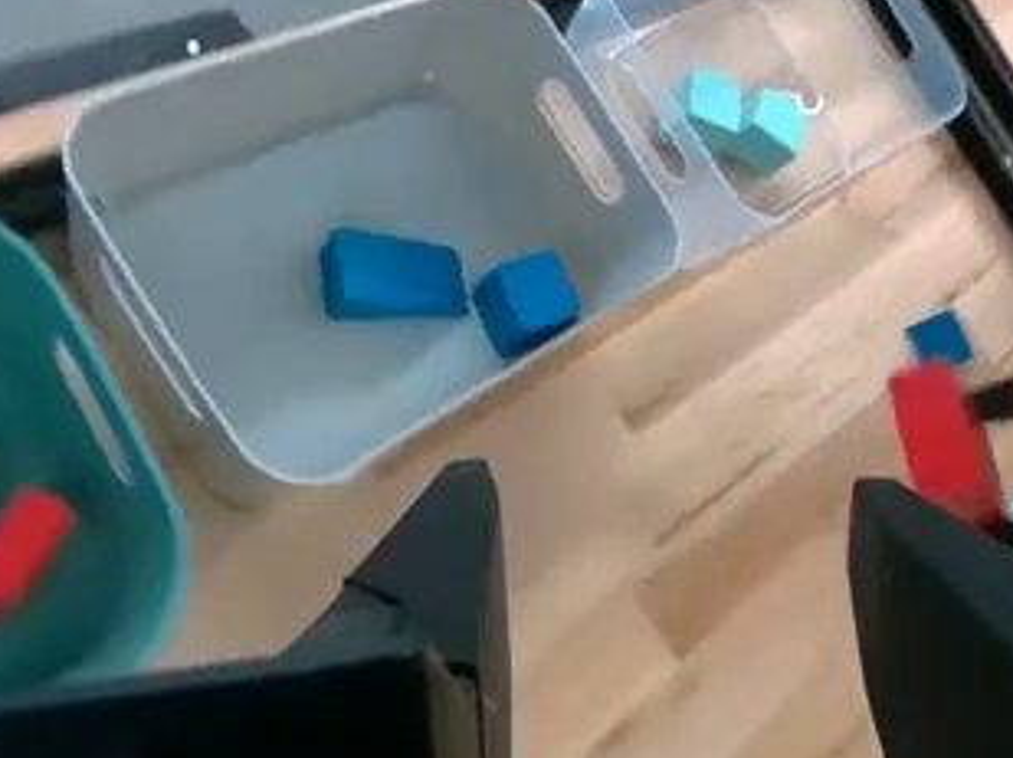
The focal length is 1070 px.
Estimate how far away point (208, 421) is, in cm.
32.3
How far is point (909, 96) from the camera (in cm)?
65.2
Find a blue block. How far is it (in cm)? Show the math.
Location: (391, 277)
Endpoints: (322, 273), (460, 273)
Size in the image = 460 - 322 = 138 px
True size: about 5.6 cm
Depth = focal length * true size / size in the image = 1070 * 5.6 / 138 = 43.4 cm
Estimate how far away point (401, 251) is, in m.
0.42
